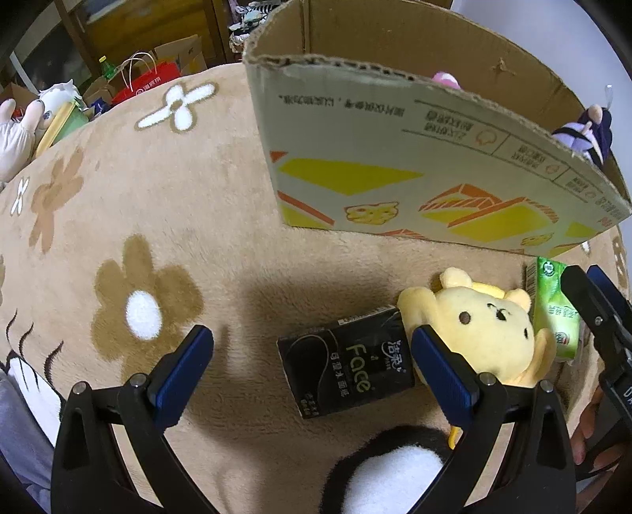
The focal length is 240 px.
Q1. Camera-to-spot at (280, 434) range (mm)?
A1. About 116 mm

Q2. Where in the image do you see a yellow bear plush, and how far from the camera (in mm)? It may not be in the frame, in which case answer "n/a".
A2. (482, 328), 92 mm

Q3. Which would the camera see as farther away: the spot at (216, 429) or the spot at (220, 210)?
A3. The spot at (220, 210)

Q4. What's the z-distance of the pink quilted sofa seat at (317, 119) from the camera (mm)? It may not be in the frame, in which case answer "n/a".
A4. n/a

